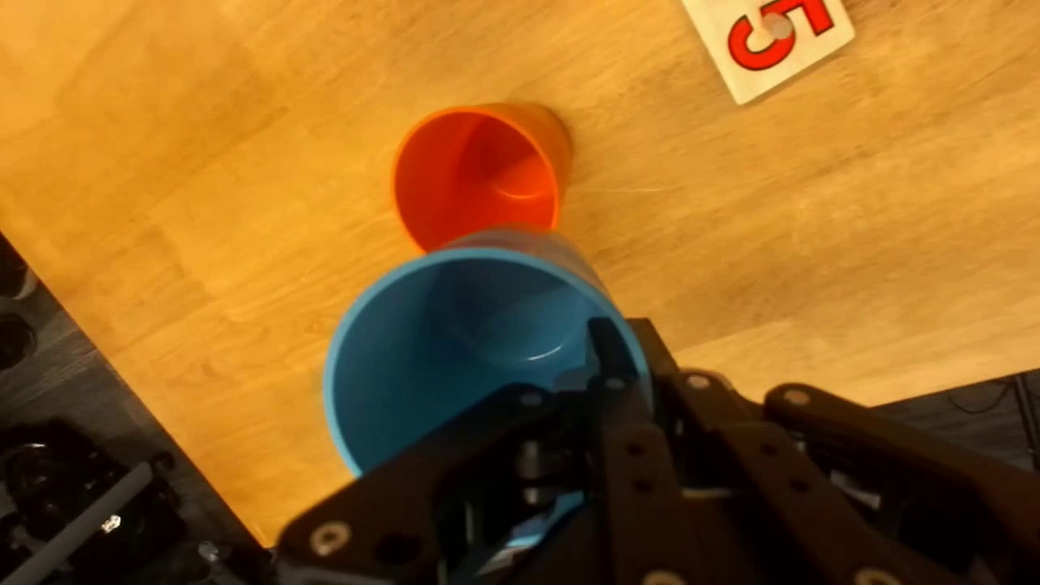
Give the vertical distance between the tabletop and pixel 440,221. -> 5.7cm
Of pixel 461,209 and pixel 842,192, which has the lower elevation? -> Pixel 842,192
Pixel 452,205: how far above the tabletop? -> 4.1cm
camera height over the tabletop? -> 31.7cm
